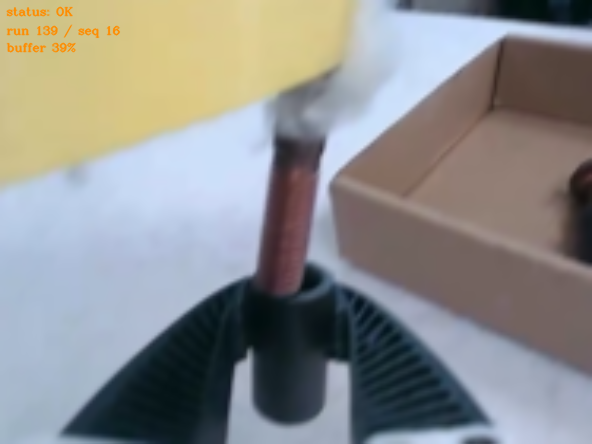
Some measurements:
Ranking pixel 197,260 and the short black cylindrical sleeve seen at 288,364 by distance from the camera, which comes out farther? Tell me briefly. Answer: Pixel 197,260 is the farther one.
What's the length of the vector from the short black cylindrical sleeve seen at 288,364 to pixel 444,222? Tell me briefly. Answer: My estimate is 2.6 inches.
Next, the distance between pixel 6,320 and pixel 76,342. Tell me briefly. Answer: Straight line: 1.6 inches.
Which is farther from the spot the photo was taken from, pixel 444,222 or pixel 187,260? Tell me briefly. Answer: Pixel 187,260, by depth.
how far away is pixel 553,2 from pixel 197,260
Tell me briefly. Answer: Just about 25.6 inches.
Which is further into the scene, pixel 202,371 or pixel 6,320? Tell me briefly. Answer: Pixel 6,320.
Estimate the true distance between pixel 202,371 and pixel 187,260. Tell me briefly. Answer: Estimated: 5.5 inches.
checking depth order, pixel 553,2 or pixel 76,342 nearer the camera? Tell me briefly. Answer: Pixel 76,342 is closer.
